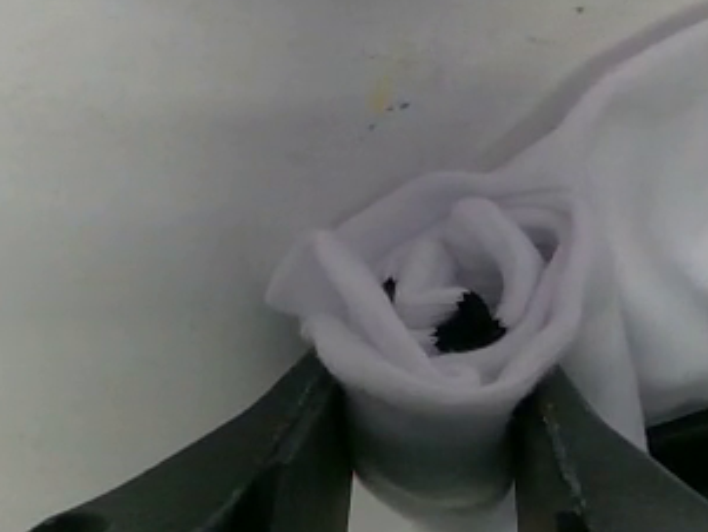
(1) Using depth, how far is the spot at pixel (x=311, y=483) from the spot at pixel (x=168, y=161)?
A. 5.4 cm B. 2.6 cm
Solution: A.
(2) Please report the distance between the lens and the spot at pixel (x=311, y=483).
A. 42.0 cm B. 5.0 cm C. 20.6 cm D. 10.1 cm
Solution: D.
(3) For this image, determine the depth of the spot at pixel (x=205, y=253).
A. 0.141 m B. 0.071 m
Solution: A.
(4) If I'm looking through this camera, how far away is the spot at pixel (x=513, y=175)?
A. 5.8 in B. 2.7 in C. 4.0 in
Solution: A.
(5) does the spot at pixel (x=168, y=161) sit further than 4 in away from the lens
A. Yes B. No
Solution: A.
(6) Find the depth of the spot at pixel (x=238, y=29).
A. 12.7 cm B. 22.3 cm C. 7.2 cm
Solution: A.
